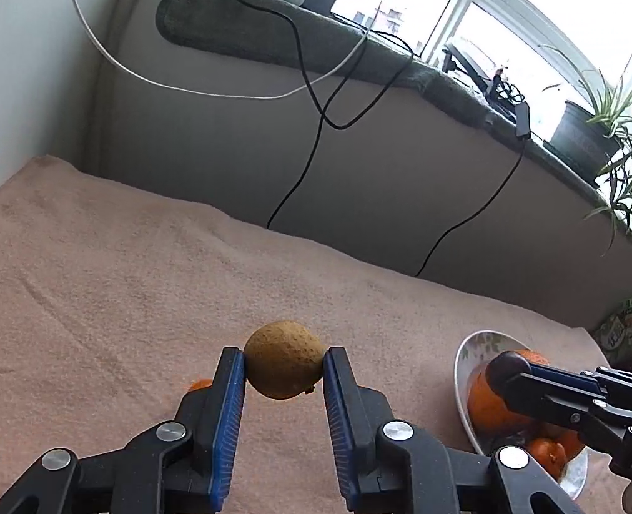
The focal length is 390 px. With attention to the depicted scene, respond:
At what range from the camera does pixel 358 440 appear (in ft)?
0.25

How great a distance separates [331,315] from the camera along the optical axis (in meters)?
0.30

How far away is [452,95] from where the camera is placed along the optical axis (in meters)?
0.43

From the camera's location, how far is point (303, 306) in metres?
0.29

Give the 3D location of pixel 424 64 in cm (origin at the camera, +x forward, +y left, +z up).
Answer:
(41.4, -13.6, 23.2)

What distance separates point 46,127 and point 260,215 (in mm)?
285

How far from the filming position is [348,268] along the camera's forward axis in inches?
14.21

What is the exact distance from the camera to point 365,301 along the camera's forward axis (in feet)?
1.09

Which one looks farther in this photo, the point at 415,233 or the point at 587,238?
the point at 587,238

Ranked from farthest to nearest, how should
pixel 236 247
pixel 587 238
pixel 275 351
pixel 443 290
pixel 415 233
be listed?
1. pixel 587 238
2. pixel 415 233
3. pixel 443 290
4. pixel 236 247
5. pixel 275 351

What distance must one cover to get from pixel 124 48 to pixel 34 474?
0.44 meters

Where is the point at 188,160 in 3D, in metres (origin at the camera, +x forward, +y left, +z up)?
(0.441, 0.154, 0.118)

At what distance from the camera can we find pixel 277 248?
0.34 m

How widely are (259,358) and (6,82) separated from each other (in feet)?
0.84

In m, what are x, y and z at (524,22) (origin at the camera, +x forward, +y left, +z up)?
(1.001, -0.736, 0.801)

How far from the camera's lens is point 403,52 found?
0.41 metres

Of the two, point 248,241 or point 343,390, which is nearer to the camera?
point 343,390

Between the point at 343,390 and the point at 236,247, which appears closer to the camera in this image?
the point at 343,390

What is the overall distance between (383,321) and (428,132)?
26.0 centimetres

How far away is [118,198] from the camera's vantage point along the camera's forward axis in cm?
28.8

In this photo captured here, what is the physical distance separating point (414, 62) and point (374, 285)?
0.886ft

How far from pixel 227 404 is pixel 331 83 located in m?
0.39

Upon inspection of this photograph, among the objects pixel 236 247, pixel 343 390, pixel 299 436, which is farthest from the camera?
pixel 236 247
